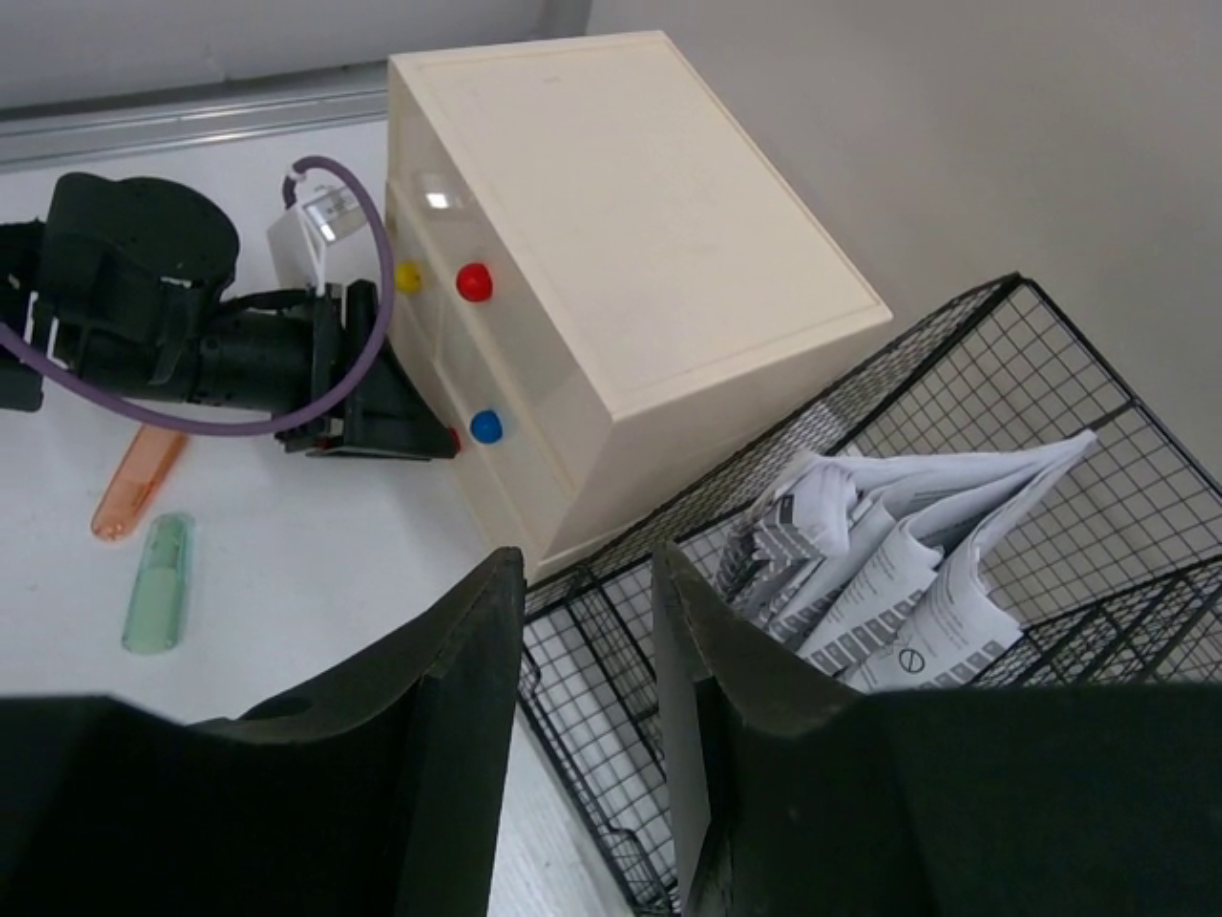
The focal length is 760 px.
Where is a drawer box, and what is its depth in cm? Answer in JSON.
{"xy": [669, 304], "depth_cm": 33.8}
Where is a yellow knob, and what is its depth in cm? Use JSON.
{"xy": [409, 281], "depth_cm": 45.3}
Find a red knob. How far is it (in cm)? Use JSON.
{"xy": [472, 281], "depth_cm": 35.9}
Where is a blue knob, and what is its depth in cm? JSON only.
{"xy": [485, 425], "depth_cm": 41.6}
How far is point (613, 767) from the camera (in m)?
0.467
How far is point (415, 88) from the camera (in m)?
0.363
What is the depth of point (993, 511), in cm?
32.3
